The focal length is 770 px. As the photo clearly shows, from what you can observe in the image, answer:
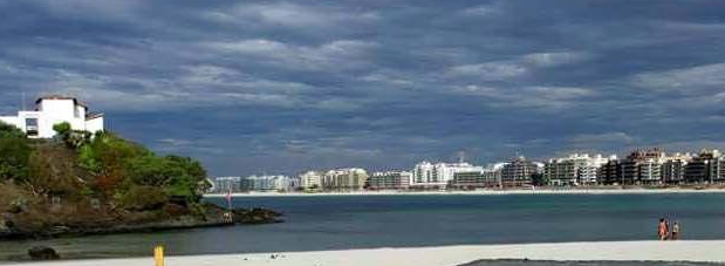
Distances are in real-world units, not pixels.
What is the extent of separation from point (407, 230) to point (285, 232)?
485 inches

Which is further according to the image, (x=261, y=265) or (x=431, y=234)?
(x=431, y=234)

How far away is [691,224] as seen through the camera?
76.0 metres

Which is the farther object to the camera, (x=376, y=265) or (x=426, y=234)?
(x=426, y=234)

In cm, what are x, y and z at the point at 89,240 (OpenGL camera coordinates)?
(-2430, -960, -6802)

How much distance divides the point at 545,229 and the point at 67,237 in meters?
45.9

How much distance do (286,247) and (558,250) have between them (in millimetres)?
22665

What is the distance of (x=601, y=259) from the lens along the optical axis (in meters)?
31.4

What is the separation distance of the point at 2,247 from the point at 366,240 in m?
28.9

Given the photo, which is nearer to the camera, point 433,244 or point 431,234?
point 433,244

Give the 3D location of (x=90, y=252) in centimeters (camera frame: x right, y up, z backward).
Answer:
(-1882, -827, -5290)

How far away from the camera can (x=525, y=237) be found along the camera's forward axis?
6251cm

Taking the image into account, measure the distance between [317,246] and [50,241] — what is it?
87.1ft

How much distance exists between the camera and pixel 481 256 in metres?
36.7

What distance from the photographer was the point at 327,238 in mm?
65513

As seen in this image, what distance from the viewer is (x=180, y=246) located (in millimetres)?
59602

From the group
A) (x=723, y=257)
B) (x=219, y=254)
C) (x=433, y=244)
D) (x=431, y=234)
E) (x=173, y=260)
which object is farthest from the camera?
(x=431, y=234)

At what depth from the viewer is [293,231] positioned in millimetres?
79477

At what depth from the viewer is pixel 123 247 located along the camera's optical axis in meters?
58.1

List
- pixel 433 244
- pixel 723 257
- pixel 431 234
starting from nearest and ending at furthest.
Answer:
1. pixel 723 257
2. pixel 433 244
3. pixel 431 234

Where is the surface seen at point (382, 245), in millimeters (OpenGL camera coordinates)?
(1465, -8301, -56868)

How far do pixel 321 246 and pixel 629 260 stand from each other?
94.4 feet

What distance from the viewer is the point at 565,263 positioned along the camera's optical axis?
93.9 ft
